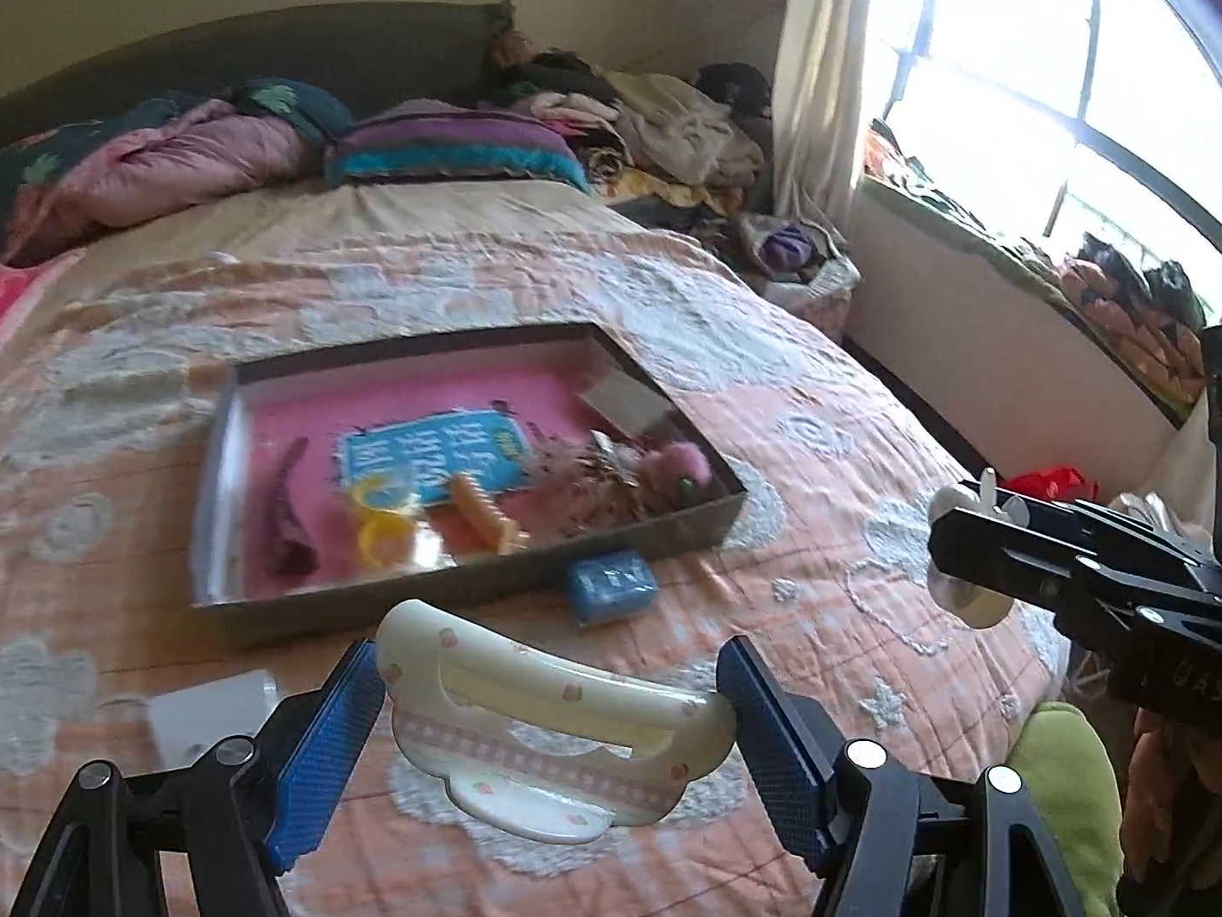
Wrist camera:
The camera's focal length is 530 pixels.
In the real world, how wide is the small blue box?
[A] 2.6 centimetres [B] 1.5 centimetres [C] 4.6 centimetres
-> [C] 4.6 centimetres
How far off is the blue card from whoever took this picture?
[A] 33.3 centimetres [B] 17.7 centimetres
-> [A] 33.3 centimetres
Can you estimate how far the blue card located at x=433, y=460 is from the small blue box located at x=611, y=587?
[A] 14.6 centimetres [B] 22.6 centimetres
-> [A] 14.6 centimetres
